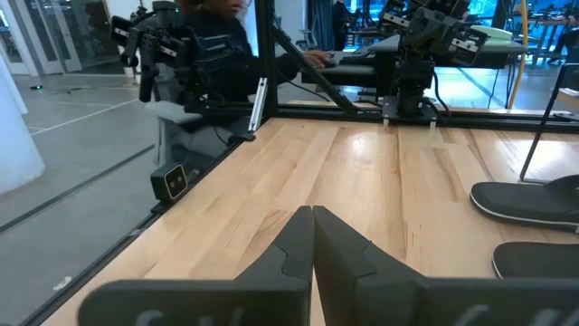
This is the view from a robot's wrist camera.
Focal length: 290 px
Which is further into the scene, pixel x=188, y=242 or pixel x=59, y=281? pixel x=59, y=281
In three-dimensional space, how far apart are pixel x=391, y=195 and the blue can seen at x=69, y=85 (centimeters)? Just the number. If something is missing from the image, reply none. none
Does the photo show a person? yes
